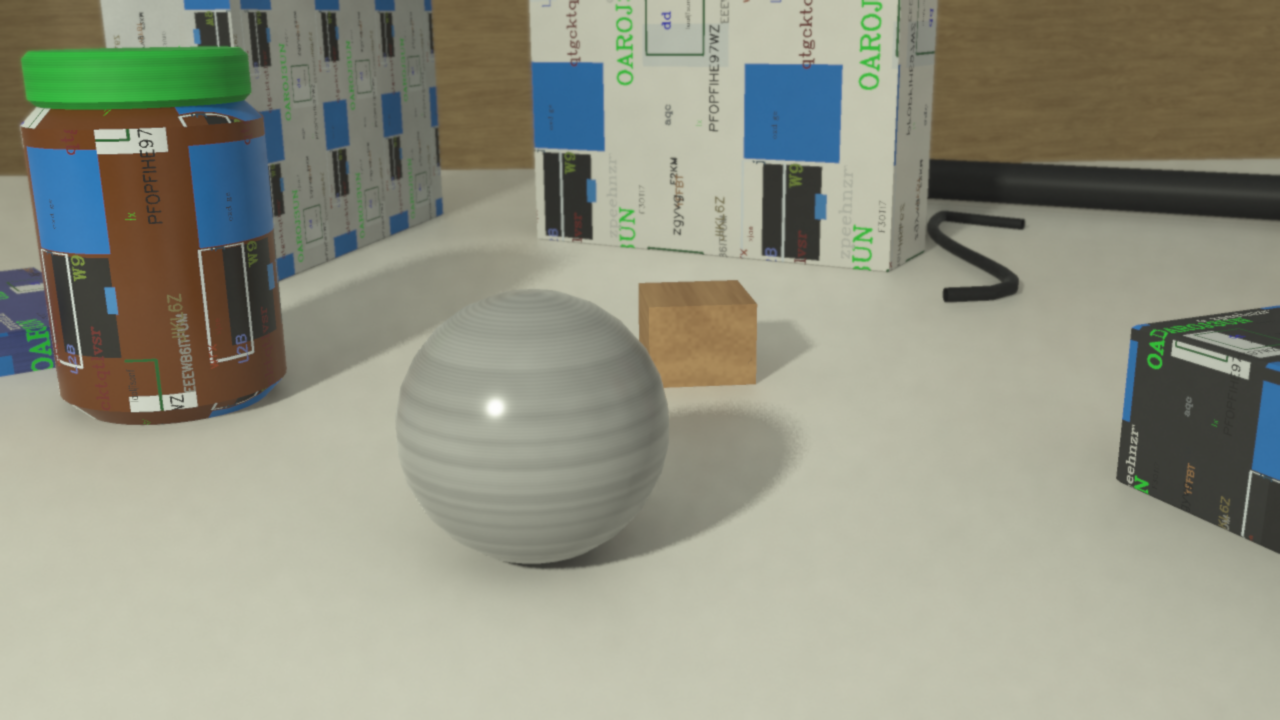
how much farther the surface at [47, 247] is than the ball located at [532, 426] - 111mm
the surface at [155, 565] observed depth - 260mm
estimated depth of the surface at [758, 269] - 558mm
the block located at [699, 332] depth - 377mm
